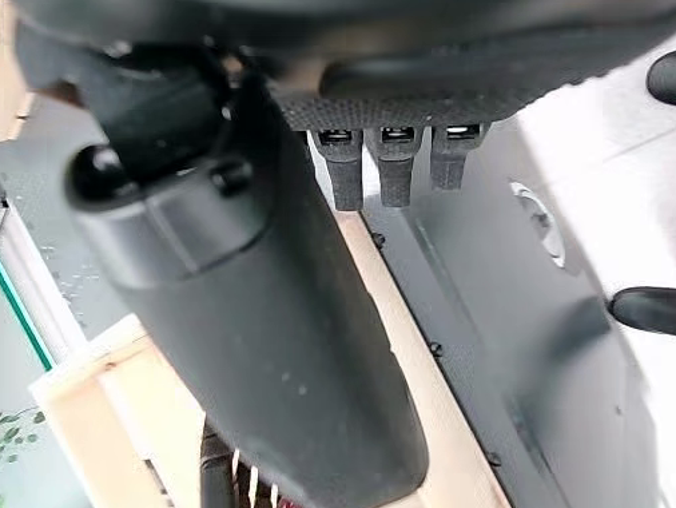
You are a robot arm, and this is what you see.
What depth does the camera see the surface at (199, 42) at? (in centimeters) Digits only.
5.1
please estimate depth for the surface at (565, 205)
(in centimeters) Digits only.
59.6
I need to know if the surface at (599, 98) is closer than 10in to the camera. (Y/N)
N
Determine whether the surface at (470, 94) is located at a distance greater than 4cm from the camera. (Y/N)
Y
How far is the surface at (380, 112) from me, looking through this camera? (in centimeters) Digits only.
7.6
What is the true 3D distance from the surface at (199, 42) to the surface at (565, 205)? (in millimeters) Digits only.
653
